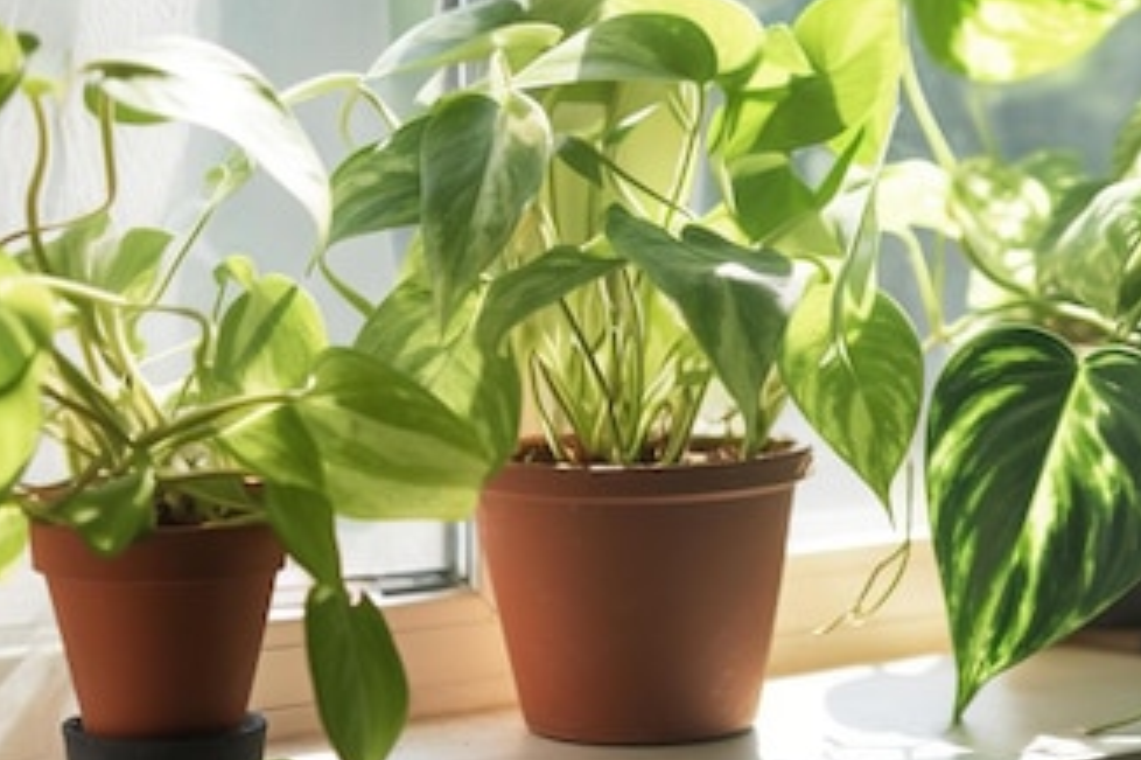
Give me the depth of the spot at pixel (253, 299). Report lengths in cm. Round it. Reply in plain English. The spot at pixel (253, 299) has a depth from the camera of 145 cm.
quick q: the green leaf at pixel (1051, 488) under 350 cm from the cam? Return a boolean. True
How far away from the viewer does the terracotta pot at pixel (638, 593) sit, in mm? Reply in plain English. The distance from the camera to the terracotta pot at pixel (638, 593) is 1526 mm.
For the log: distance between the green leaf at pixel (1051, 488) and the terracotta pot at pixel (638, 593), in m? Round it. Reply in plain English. The segment joining the green leaf at pixel (1051, 488) and the terracotta pot at pixel (638, 593) has a length of 0.20 m.
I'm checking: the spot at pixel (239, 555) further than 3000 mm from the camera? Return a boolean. False
